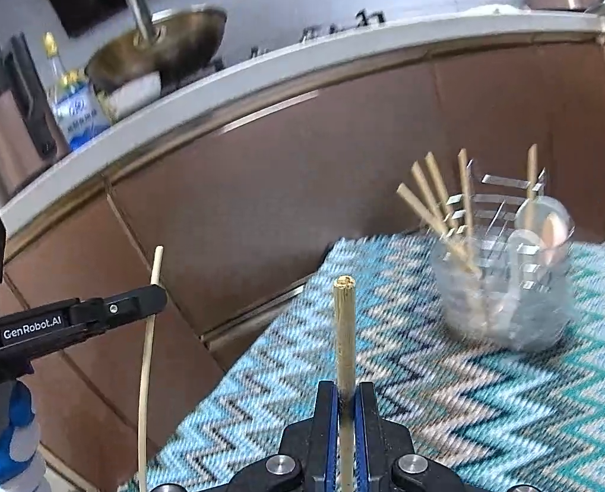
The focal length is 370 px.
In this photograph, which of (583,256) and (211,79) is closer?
(583,256)

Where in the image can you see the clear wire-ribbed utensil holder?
[506,280]

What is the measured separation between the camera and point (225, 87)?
0.49m

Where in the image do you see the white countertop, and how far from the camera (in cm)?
[336,47], 50.7 cm

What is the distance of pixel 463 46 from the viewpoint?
1.826 feet

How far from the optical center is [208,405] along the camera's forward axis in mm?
418

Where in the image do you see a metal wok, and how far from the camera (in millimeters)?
(159, 42), 569 millimeters

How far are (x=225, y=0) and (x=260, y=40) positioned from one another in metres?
0.18

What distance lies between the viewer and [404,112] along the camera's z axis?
0.58 m

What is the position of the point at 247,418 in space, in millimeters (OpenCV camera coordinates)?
(-67, 192, 379)

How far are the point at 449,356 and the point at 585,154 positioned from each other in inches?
31.07

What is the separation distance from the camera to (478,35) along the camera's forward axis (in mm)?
550

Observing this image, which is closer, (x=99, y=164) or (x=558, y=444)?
(x=558, y=444)

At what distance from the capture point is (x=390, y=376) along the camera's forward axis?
357mm

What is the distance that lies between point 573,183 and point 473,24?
1.683ft

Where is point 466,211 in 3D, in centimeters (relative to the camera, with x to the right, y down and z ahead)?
(16.3, -3.9, 34.2)

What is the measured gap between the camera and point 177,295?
1.956ft

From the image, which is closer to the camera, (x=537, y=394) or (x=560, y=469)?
(x=560, y=469)

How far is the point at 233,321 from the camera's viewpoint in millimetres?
642

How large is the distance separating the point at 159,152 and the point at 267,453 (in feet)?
1.40

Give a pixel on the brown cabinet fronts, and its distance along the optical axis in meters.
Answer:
(278, 191), 0.579 meters
